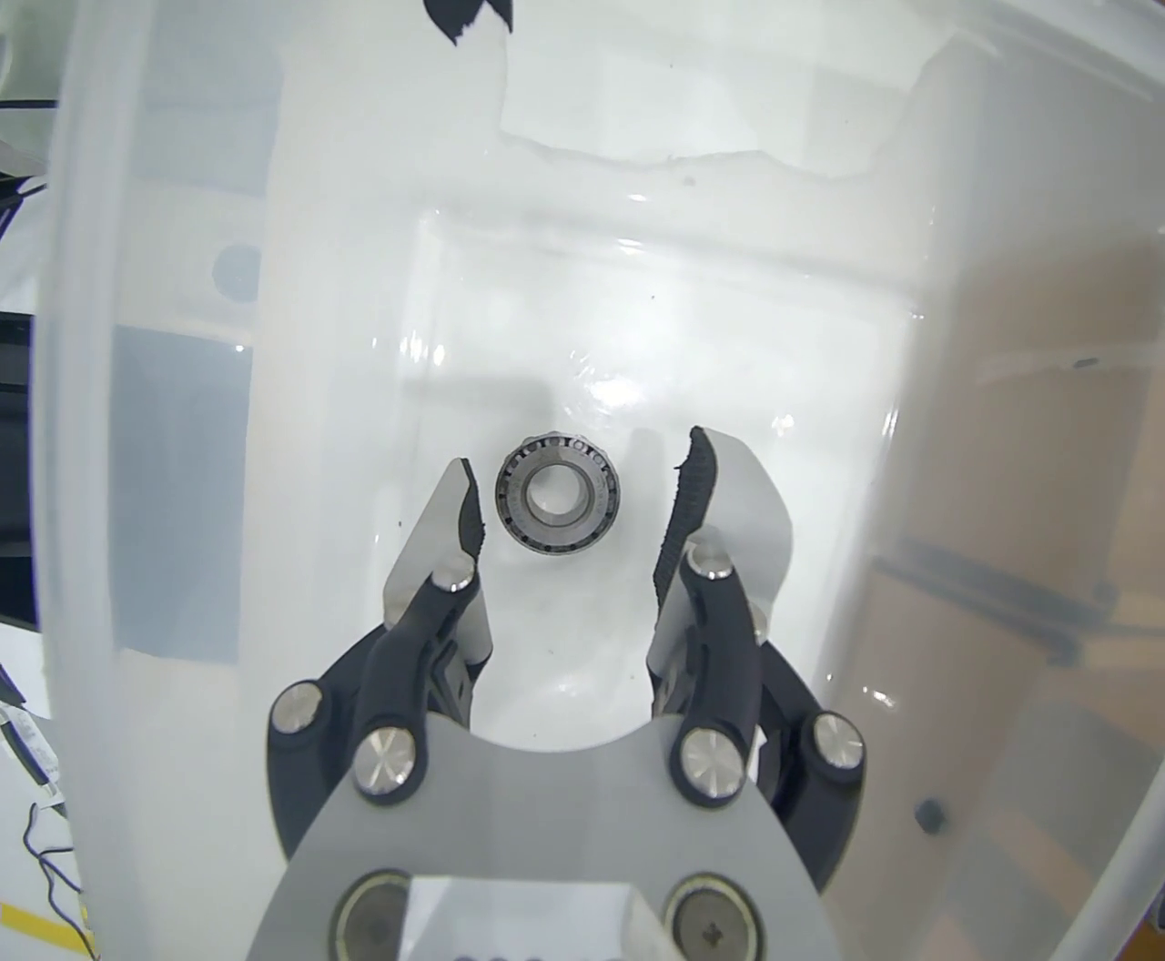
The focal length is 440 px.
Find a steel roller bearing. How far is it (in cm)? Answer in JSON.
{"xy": [558, 494], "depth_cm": 14.0}
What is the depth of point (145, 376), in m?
0.14
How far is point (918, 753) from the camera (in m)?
0.12
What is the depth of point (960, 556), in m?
0.12
